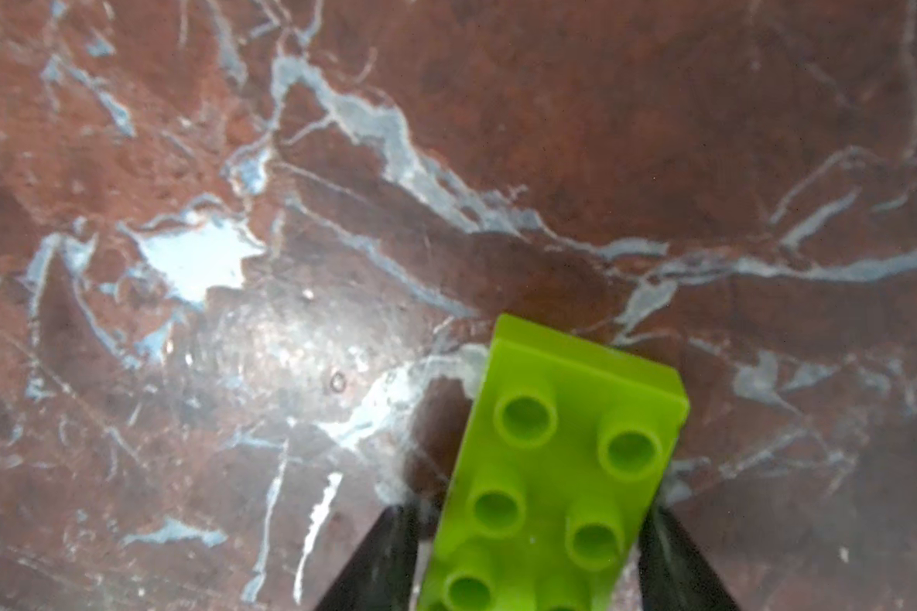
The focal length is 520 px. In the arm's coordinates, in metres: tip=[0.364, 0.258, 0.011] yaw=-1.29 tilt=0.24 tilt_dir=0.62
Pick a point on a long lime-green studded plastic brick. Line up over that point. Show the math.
Long lime-green studded plastic brick: at (573, 442)
Spot straight below the gripper: (528, 525)
Gap right in the picture: about 0.007 m
Gap up in the picture: about 0.022 m
Picture right, in the arm's axes = (cos(yaw), sin(yaw)) = (cos(-1.29), sin(-1.29)) = (0.277, -0.961)
Picture up, in the arm's axes = (-sin(yaw), cos(yaw)) = (0.961, 0.277)
Move = gap right * picture right + gap up * picture up = 0.007 * (0.277, -0.961) + 0.022 * (0.961, 0.277) = (0.023, -0.001) m
Goal = tip + move = (0.364, 0.258) + (0.023, -0.001) = (0.387, 0.257) m
Length of the move = sqrt(0.023^2 + (-0.001)^2) = 0.023 m
Lined up already (within 0.02 m)? 0.023 >= 0.02, so no
